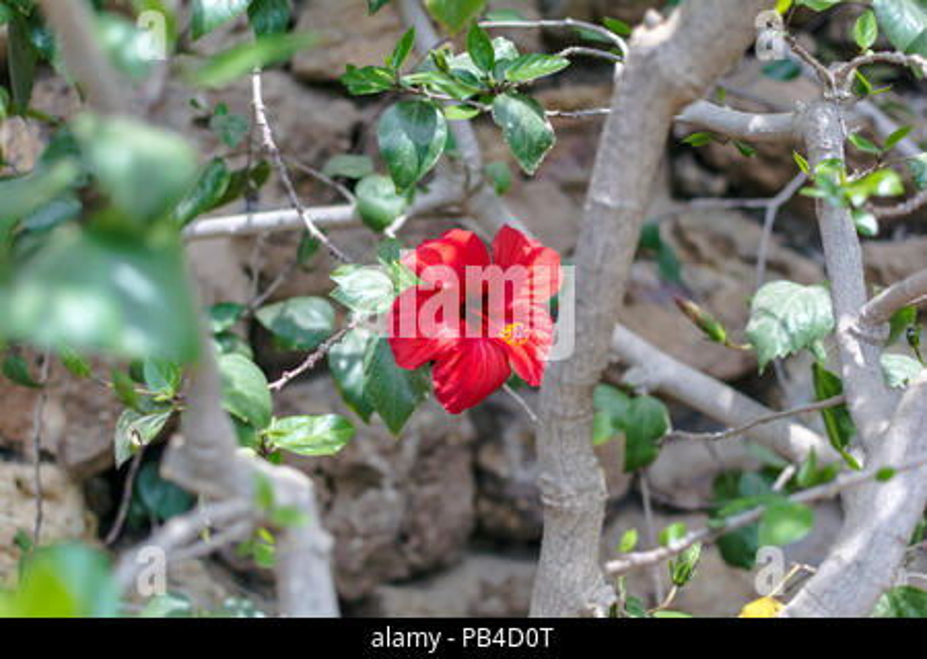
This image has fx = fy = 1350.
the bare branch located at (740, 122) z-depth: 85.7 cm
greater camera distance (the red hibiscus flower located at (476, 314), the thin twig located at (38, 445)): The thin twig
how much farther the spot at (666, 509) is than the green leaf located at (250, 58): 69.7 cm
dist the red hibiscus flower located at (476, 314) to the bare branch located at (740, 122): 20.9 cm
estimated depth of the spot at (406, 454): 118.1 cm
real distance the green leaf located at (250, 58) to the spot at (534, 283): 30.1 cm
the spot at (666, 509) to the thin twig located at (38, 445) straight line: 58.2 cm
